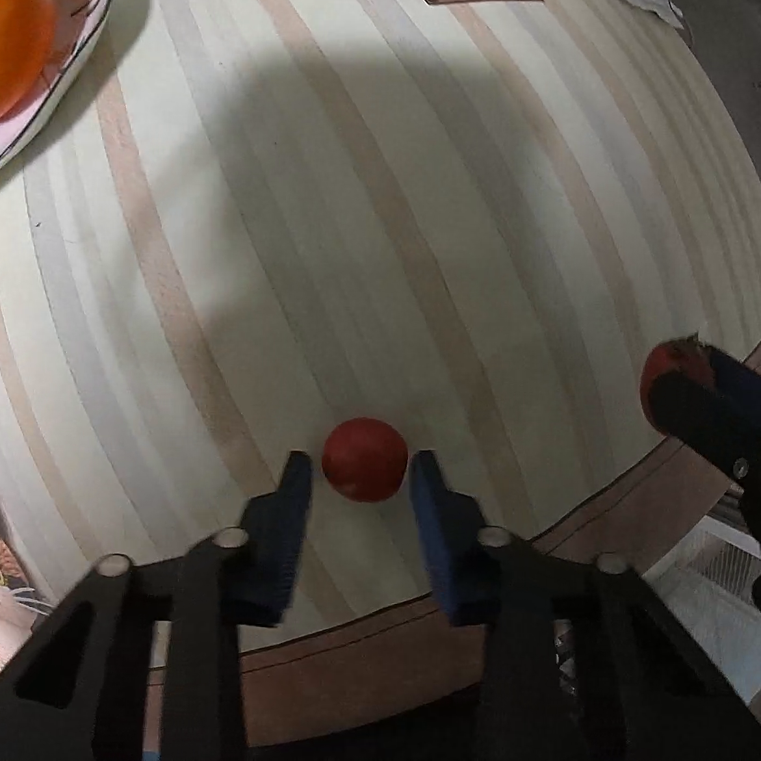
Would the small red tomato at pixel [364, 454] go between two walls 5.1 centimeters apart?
yes
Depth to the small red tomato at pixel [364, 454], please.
~4.5 inches
